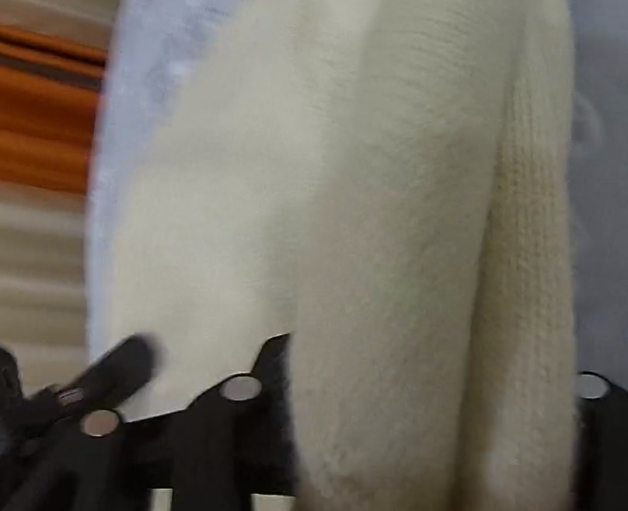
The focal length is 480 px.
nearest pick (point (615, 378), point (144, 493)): Point (144, 493).
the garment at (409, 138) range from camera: 7 cm.
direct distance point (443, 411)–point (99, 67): 148 cm.
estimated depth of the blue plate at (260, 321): Not visible.
